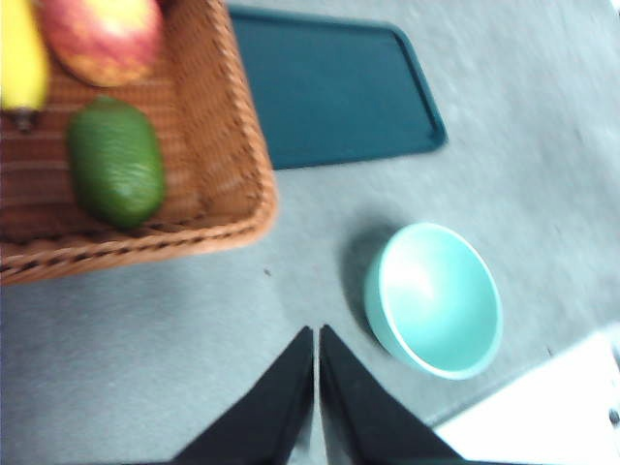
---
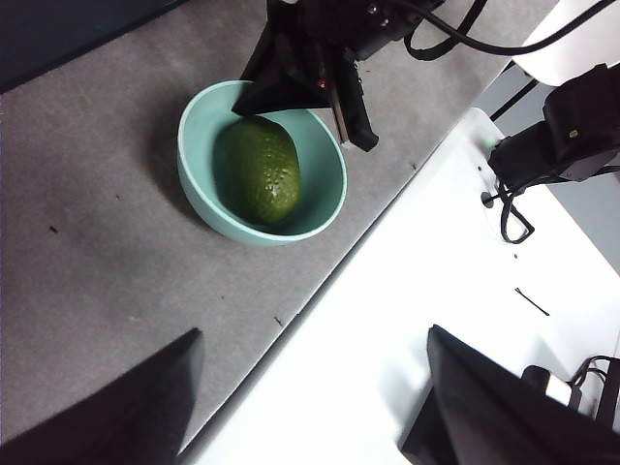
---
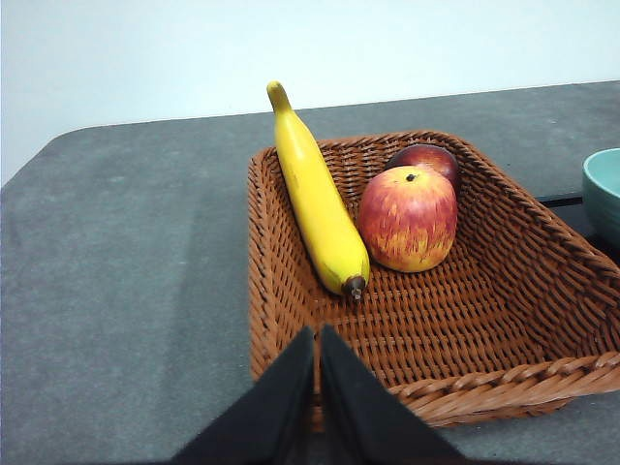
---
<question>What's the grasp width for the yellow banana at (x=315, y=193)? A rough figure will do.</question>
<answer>Something like 4cm.</answer>
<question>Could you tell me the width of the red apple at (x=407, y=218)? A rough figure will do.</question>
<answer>Something like 7cm.</answer>
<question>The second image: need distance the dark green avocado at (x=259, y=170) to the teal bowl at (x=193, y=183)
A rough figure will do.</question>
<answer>Around 5cm, point to point.</answer>
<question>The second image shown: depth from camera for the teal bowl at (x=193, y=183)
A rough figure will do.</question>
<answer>Estimated at 27cm.</answer>
